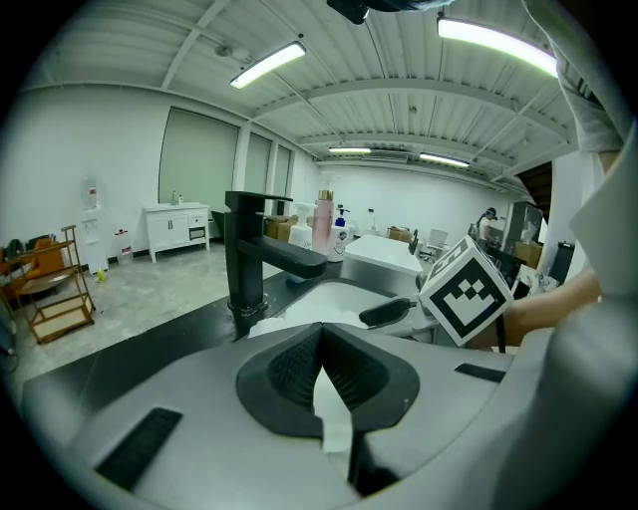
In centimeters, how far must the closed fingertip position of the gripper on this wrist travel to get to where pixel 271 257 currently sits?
8.7

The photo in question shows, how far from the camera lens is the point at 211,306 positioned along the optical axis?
205mm

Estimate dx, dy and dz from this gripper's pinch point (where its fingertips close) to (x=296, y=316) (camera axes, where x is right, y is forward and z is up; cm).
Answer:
(-4.6, 12.7, -5.6)

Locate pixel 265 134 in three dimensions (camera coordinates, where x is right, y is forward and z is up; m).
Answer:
(-1.353, 3.149, 2.915)

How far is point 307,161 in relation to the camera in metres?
4.832

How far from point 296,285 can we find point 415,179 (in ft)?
17.264

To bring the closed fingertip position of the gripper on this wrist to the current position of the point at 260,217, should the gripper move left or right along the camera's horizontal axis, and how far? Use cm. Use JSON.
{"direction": "left", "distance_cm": 8.7}

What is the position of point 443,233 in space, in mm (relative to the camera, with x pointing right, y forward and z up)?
(3129, 3199, 427)

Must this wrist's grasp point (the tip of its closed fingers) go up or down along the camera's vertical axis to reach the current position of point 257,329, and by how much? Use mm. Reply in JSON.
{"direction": "down", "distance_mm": 53}

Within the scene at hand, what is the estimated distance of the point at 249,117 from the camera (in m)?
2.400

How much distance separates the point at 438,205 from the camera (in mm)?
3801

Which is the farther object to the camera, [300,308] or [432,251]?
[432,251]

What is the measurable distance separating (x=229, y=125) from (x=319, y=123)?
2.002 m

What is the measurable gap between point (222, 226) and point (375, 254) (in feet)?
8.649

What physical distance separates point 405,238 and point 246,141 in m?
4.739

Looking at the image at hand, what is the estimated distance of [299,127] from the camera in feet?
10.437

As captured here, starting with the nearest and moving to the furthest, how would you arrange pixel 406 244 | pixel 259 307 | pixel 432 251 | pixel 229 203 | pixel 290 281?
pixel 229 203
pixel 259 307
pixel 290 281
pixel 406 244
pixel 432 251

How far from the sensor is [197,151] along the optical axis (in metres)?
2.099

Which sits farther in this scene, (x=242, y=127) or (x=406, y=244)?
(x=242, y=127)

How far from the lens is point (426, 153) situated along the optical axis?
2700 mm

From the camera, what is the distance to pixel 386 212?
15.277 ft

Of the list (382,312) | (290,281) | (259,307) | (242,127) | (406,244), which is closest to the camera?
(382,312)

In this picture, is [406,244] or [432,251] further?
[432,251]

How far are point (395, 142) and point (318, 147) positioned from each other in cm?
251.1

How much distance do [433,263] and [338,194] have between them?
382.2cm

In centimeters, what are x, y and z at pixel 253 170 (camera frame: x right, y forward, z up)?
(-164.9, 337.3, 200.4)

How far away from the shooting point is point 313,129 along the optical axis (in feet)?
10.819
